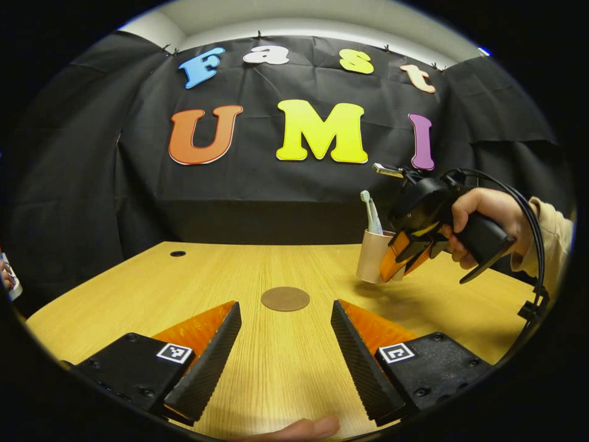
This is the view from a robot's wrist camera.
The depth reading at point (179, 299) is 29.2 cm.
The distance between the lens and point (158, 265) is 42.8 cm.
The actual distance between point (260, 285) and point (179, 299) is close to 17.3 cm.
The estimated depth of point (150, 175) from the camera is 57.1 cm.
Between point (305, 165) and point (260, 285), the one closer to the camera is point (260, 285).
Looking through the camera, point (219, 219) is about 65.9 cm away.
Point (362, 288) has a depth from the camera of 38.8 cm.
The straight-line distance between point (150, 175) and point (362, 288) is 79.3 cm.
